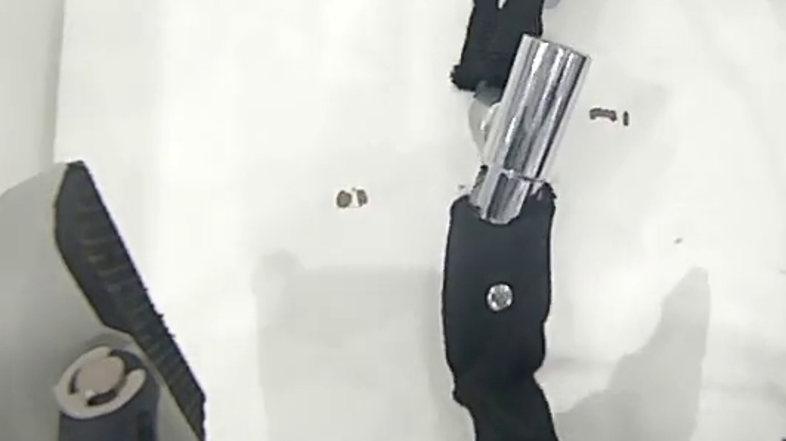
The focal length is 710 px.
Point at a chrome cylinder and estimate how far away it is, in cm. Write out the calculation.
Pixel: (528, 120)
Edges: (486, 219), (557, 44)
Size in pixels = √((557 - 486)² + (219 - 44)²) = 189 px
Real size ≈ 4.8 cm
Depth = focal length · real size / size in pixels = 710 · 4.8 / 189 = 18.0 cm
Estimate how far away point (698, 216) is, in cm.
21.0
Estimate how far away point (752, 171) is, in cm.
21.1
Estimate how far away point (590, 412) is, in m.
0.200
